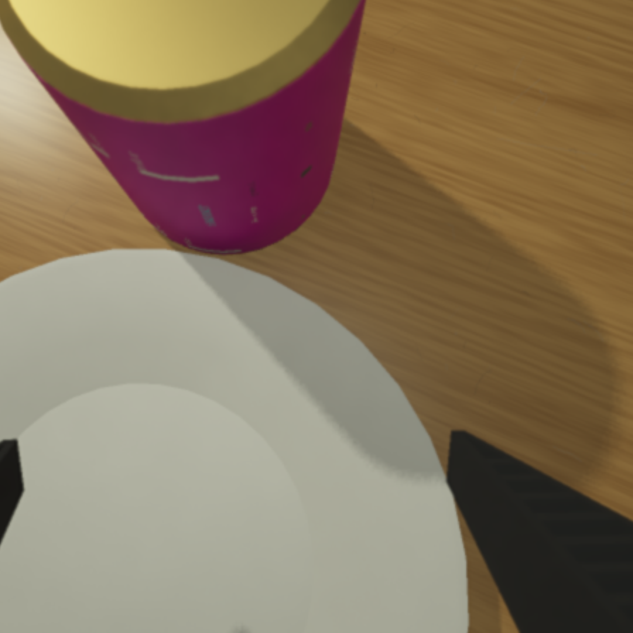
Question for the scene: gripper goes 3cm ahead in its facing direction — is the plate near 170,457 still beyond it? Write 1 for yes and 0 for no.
1
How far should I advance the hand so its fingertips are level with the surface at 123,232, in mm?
96mm
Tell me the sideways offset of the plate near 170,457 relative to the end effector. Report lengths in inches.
0.8in to the left
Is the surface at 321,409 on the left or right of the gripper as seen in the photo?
Right
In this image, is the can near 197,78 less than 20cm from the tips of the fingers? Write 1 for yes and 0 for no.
1
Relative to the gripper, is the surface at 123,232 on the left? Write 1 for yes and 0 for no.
1
